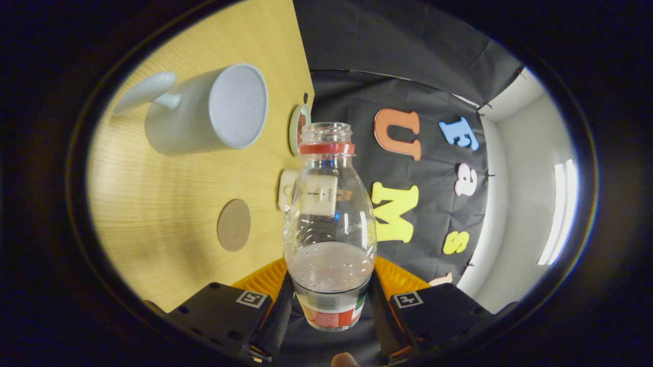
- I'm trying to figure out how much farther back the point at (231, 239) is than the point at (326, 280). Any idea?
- About 17.2 cm
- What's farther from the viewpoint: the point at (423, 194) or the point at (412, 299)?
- The point at (423, 194)
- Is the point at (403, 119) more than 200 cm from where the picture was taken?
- No
